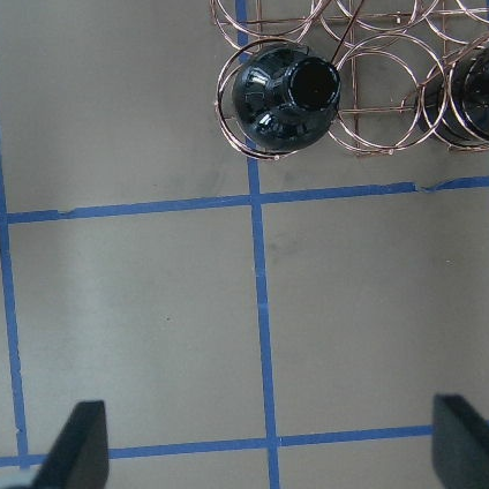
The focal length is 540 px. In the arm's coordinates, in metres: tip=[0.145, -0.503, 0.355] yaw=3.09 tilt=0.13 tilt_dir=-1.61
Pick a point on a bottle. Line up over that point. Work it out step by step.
Bottle: pixel (286, 88)
Spot straight below the gripper: (241, 277)
Error right in the image ≈ 0.019 m
Error up in the image ≈ 0.119 m
Image right, in the arm's axes = (cos(yaw), sin(yaw)) = (cos(3.09), sin(3.09)) = (-0.999, 0.052)
Image up, in the arm's axes = (-sin(yaw), cos(yaw)) = (-0.052, -0.999)
Move = error right × image right + error up × image up = 0.019 × (-0.999, 0.052) + 0.119 × (-0.052, -0.999) = (-0.025, -0.118) m
New position = tip + move = (0.145, -0.503) + (-0.025, -0.118) = (0.120, -0.621) m
Length of the move = √((-0.025)² + (-0.118)²) = 0.121 m
Lined up before moving (within 0.02 m)? 0.121 ≥ 0.02, so no
